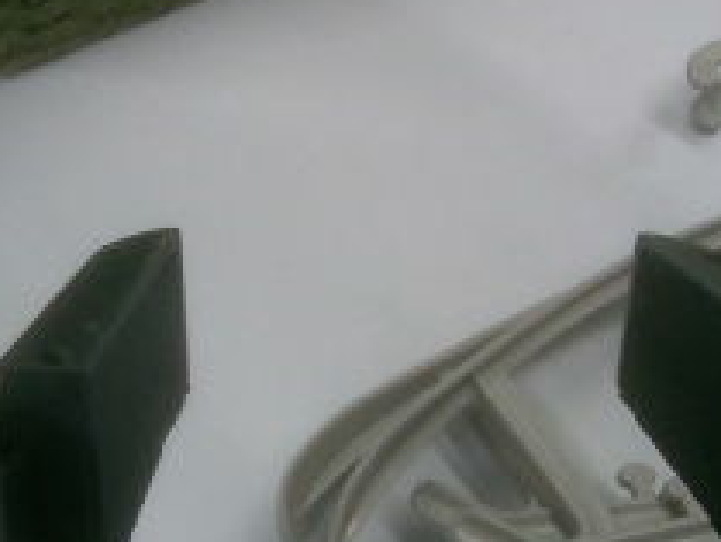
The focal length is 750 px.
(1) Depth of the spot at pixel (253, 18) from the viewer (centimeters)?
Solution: ~38 centimeters
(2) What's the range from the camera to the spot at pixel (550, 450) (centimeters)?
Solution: ~21 centimeters
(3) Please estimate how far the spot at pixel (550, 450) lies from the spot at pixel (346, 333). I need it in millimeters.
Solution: ~79 millimeters
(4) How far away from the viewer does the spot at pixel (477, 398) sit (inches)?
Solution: ~9 inches
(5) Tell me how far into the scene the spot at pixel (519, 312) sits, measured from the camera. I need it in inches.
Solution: ~10 inches
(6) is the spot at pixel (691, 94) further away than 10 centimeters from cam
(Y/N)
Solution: Y
